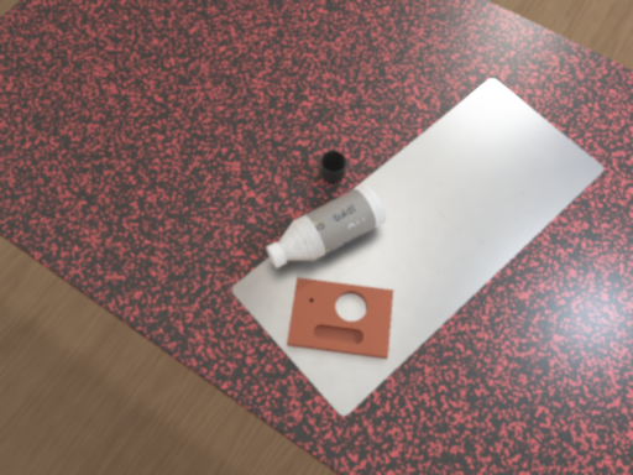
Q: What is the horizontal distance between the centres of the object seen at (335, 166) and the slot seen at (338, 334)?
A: approx. 23.3 centimeters
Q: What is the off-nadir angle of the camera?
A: approx. 24°
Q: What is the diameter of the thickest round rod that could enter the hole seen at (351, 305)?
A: approx. 4.0 centimeters
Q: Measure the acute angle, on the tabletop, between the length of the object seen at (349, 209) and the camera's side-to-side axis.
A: approx. 30°
